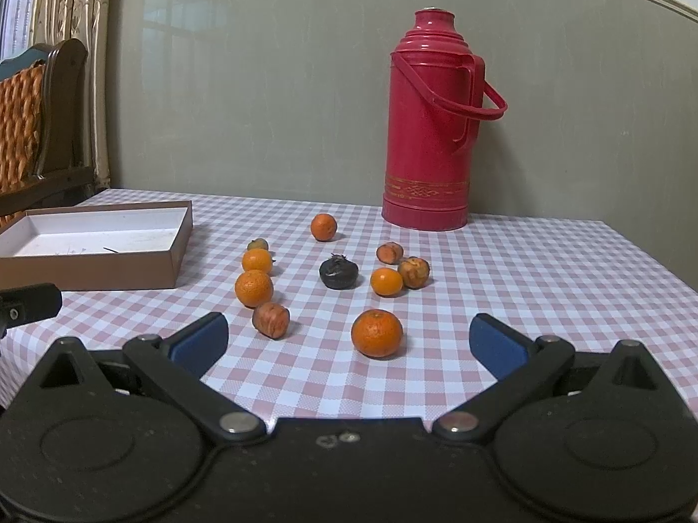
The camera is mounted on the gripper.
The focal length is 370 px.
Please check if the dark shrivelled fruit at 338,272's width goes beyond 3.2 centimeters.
Yes.

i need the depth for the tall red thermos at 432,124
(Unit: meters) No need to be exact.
0.54 meters.

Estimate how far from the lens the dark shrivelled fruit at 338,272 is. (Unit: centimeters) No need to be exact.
39 centimeters.

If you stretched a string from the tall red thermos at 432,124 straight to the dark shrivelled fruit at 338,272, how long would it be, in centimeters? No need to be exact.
29 centimeters.

